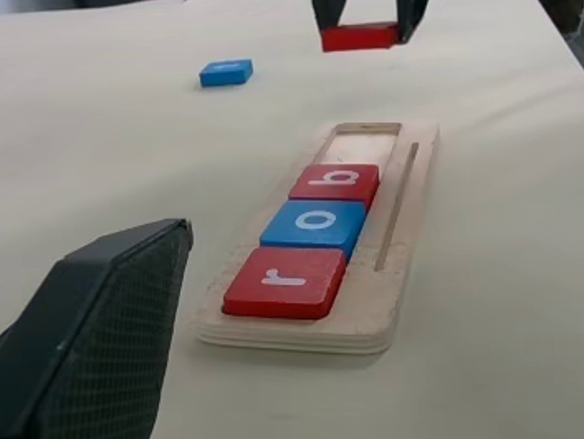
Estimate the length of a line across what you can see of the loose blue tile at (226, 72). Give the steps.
Actual size: about 3.5 cm
Opposite edges: (198, 75), (251, 71)
Size in pixels = sqrt((251 - 198)^2 + (75 - 71)^2) = 53 px
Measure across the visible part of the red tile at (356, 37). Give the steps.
Actual size: about 3.9 cm
Opposite edges: (321, 39), (397, 35)
Size in pixels = sqrt((397 - 321)^2 + (39 - 35)^2) = 76 px
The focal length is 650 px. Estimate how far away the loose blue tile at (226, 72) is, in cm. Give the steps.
Depth = focal length * actual size / size in pixels = 650 * 3.5 / 53 = 42.9 cm
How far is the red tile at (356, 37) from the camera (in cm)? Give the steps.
Depth = focal length * actual size / size in pixels = 650 * 3.9 / 76 = 33.4 cm
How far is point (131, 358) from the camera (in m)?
0.076
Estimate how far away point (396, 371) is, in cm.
16.7
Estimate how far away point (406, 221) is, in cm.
22.9
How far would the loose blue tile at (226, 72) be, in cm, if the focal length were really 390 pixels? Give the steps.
Depth = focal length * actual size / size in pixels = 390 * 3.5 / 53 = 25.8 cm
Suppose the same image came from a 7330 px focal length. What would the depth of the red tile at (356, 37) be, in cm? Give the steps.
Depth = focal length * actual size / size in pixels = 7330 * 3.9 / 76 = 376.1 cm
